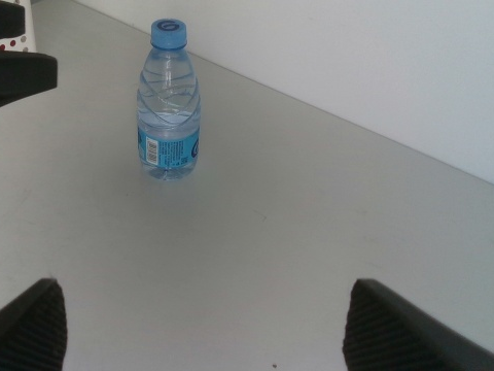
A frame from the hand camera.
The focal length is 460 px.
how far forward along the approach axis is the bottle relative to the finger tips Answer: 35cm
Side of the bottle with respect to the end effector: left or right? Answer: left
